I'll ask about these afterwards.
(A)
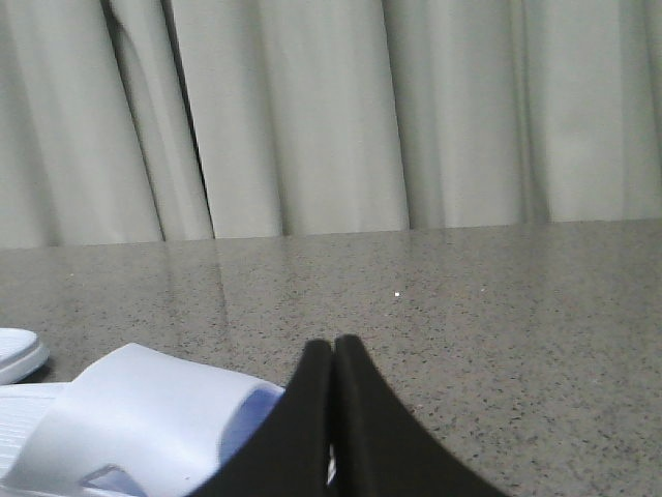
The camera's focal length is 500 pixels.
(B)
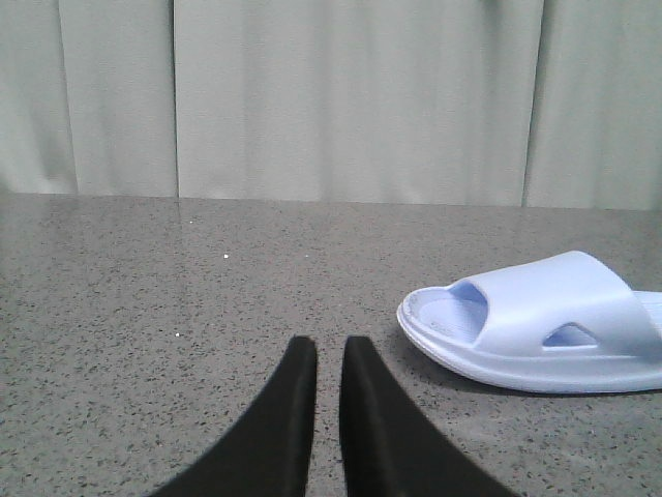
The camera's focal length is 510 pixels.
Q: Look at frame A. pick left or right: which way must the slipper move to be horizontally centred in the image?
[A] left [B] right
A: [B]
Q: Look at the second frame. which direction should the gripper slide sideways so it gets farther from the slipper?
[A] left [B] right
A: [A]
